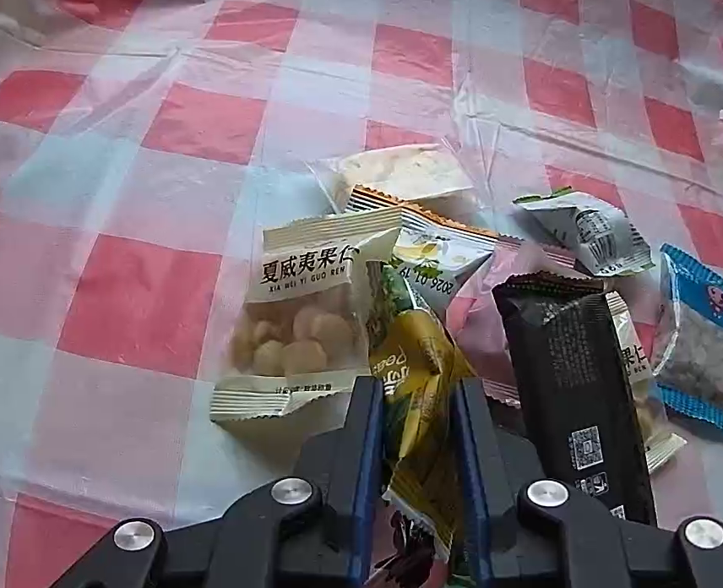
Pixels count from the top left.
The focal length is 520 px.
<question>What's the camera's distance to pixel (x=252, y=556)?
[a] 11.3 centimeters
[b] 6.5 centimeters</question>
<answer>b</answer>
<question>Range to pixel (x=559, y=385)?
[a] 15.6 centimeters
[b] 7.2 centimeters</question>
<answer>a</answer>
<question>Tell me if pixel (x=171, y=323) is beyond 10 centimeters from the camera.
[a] Yes
[b] No</question>
<answer>a</answer>
<question>How far do you reckon pixel (x=559, y=385) is from pixel (x=252, y=556)?
[a] 23.6 centimeters
[b] 12.0 centimeters</question>
<answer>b</answer>
<question>Find the depth of pixel (x=714, y=119).
[a] 73.0 centimeters
[b] 9.0 centimeters
[c] 18.0 centimeters
[d] 36.3 centimeters</question>
<answer>d</answer>
<question>Range to pixel (x=255, y=559)?
[a] 1.4 centimeters
[b] 6.5 centimeters
[c] 3.0 centimeters</question>
<answer>b</answer>
<question>How far into the scene is pixel (x=483, y=268), counting from the camera?
[a] 18.0 centimeters
[b] 8.9 centimeters</question>
<answer>a</answer>
